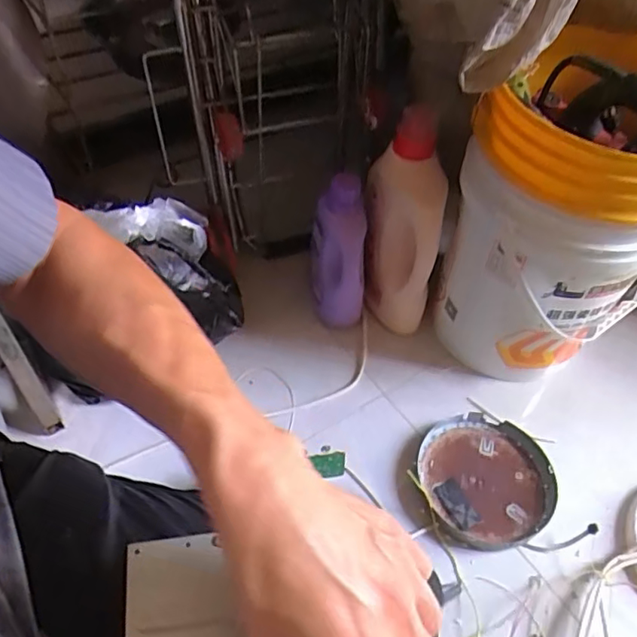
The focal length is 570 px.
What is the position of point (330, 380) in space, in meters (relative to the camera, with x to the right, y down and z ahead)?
(0.019, 0.103, 0.952)

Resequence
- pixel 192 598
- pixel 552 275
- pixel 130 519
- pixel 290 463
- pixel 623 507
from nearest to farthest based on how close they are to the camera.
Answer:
pixel 290 463 < pixel 192 598 < pixel 130 519 < pixel 552 275 < pixel 623 507

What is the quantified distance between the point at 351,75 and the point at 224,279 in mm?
394

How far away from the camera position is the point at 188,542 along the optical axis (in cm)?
35.6

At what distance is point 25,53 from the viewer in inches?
32.16

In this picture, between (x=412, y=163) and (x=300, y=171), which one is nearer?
(x=412, y=163)

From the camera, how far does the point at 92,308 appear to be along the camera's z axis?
1.102 ft

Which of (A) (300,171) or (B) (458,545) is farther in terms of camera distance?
(A) (300,171)

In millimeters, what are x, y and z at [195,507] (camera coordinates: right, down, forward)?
(-87, 134, 407)

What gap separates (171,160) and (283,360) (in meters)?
0.389

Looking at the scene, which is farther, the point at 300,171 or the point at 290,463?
the point at 300,171

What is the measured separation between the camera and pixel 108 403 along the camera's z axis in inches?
34.99

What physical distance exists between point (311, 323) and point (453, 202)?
0.351 m

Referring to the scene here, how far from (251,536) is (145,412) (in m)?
0.117

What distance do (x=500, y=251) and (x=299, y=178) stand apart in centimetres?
39.5

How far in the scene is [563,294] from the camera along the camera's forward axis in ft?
2.535

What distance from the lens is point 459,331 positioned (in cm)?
94.1

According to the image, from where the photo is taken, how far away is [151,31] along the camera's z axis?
2.965ft

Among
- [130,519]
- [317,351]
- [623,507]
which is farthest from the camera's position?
[317,351]

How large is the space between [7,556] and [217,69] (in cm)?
72.1

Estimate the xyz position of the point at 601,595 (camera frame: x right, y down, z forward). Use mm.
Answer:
(363, 356, 735)

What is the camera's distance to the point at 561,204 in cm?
66.2

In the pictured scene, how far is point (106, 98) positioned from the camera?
0.920m
